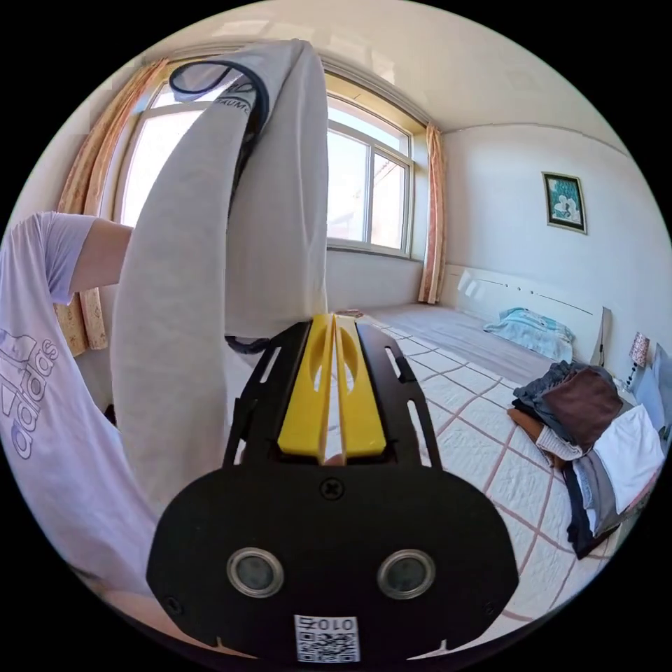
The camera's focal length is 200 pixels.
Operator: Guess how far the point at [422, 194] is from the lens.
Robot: Somewhere near 1.892 meters.
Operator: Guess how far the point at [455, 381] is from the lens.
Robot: Somewhere near 0.734 meters.
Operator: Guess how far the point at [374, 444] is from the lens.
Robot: Somewhere near 0.061 meters.
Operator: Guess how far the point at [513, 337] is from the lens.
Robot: Somewhere near 1.253 meters.
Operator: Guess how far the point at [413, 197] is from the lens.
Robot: Somewhere near 1.983 meters.
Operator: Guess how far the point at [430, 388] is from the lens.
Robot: Somewhere near 0.694 meters.
